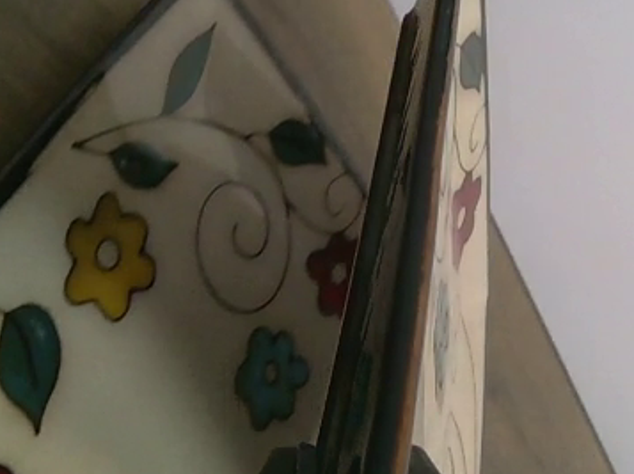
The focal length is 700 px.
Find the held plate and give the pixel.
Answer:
(467,157)

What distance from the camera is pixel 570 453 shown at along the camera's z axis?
538 mm

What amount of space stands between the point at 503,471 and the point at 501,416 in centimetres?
3.4

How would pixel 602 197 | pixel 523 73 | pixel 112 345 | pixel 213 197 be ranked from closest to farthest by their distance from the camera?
pixel 112 345, pixel 213 197, pixel 523 73, pixel 602 197

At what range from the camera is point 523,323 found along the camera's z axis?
48.2 centimetres

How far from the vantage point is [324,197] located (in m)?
0.265

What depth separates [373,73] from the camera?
0.355 meters

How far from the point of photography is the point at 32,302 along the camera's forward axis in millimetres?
169

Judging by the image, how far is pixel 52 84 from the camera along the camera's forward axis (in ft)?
0.674

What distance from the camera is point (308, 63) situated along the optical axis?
1.014 ft

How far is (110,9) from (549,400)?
16.48 inches

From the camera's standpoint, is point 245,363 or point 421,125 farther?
point 245,363

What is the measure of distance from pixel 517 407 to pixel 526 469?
42 mm

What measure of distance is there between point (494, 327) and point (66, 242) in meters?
0.325

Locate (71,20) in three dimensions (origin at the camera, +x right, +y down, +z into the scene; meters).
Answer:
(-0.074, -0.066, 0.214)

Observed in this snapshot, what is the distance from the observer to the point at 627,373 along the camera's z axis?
22.39 inches

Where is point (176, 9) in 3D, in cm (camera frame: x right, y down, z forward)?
(-4.2, -6.9, 21.2)

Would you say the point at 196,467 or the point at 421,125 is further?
the point at 196,467
